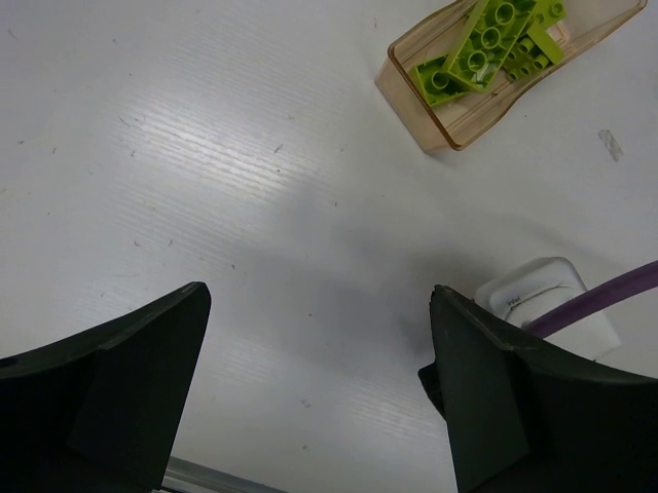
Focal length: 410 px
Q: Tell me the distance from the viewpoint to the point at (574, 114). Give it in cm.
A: Roughly 33.0 cm from the viewpoint.
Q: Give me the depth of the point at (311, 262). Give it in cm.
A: The camera is 32.6 cm from the point at (311, 262).
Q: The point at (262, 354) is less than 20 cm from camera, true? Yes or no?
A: no
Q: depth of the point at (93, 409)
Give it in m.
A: That's 0.082 m.
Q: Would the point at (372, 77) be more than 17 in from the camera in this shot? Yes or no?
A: no
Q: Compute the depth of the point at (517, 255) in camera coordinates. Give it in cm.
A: Its depth is about 34.1 cm.
